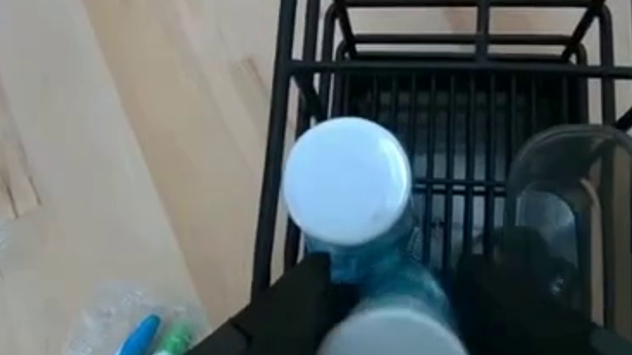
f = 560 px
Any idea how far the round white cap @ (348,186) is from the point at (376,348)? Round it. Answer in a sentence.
The round white cap @ (348,186) and the point at (376,348) are 0.03 meters apart.

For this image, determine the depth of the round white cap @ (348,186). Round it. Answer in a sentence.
From where the picture was taken, the round white cap @ (348,186) is about 0.09 meters away.

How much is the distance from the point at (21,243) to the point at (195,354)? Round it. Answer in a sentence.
The distance from the point at (21,243) to the point at (195,354) is 0.18 meters.

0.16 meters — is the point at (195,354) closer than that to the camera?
Yes

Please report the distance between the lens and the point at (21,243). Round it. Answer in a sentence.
From where the picture was taken, the point at (21,243) is about 0.22 meters away.

